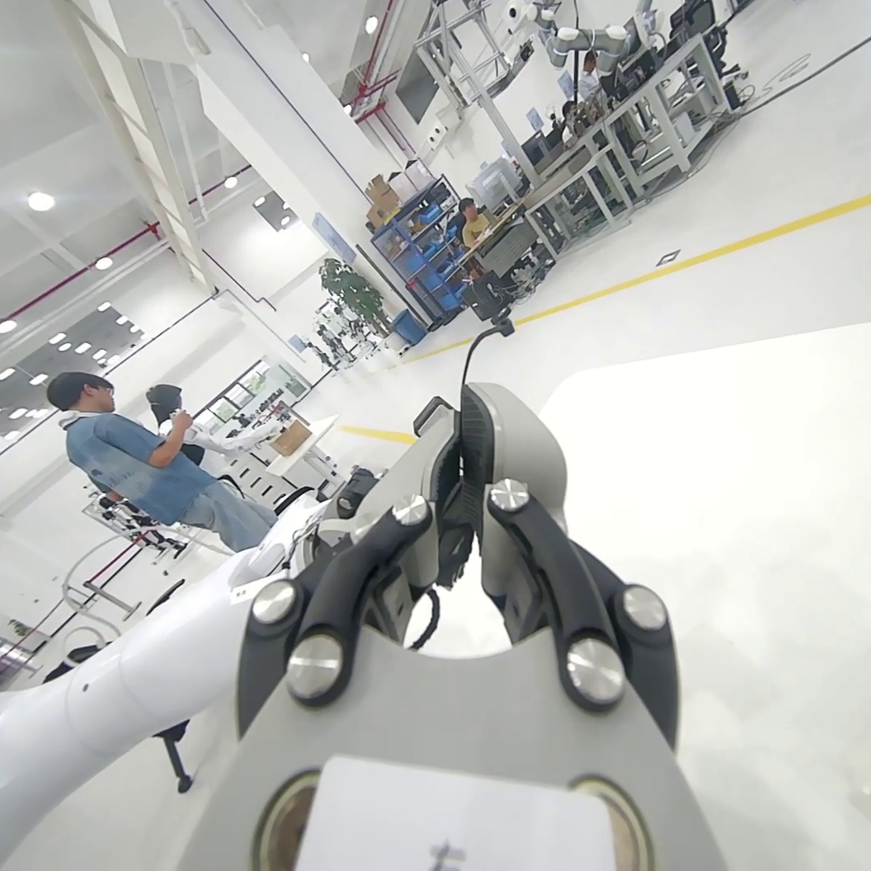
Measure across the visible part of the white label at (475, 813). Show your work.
Real span ~ 3.6 cm
Opposite edges: (311, 813), (607, 813)
Span in the image = 607 - 311 = 296 px
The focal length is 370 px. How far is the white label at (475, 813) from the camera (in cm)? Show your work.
Distance = focal length * real span / span in the image = 370 * 3.6 / 296 = 4.5 cm
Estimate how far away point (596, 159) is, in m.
3.305
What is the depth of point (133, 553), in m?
4.347
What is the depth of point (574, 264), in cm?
353.7
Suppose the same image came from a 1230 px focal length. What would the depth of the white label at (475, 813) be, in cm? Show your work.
Distance = focal length * real span / span in the image = 1230 * 3.6 / 296 = 15.0 cm
